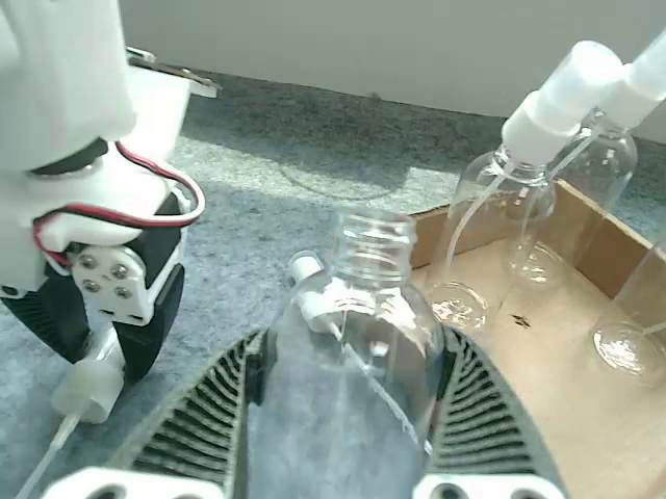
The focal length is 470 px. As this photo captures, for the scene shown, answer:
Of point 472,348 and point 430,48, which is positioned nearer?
point 472,348

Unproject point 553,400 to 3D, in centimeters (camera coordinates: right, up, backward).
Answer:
(9.9, -7.2, -22.4)

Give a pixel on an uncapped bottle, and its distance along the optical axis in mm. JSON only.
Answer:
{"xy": [364, 300], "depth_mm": 100}

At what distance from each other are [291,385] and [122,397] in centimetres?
13.9

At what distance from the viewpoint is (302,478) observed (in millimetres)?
97

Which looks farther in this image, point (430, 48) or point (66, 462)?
point (430, 48)

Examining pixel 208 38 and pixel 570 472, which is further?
pixel 208 38

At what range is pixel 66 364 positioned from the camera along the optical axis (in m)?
0.214

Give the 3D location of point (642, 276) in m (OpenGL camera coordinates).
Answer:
(0.137, -0.012, -0.217)

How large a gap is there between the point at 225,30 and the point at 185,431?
406mm

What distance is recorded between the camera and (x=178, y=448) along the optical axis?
78 mm

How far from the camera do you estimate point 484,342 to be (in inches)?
9.61

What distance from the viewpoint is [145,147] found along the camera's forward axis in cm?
16.6

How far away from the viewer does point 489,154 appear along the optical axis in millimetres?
198

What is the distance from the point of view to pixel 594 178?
0.737ft

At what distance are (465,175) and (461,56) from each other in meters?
0.238

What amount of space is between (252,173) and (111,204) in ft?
0.633

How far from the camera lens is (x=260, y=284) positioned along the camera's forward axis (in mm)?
259
